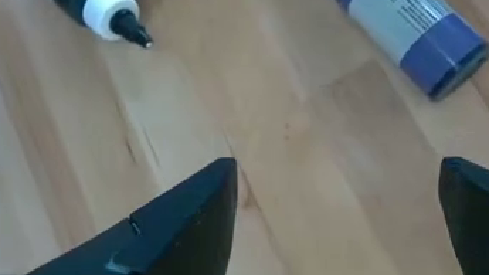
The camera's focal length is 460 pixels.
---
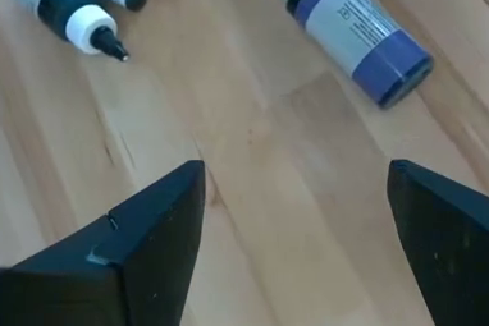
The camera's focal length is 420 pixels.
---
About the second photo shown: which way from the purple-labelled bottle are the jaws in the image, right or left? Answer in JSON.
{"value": "left"}

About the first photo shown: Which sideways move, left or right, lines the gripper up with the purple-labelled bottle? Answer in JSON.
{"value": "right"}

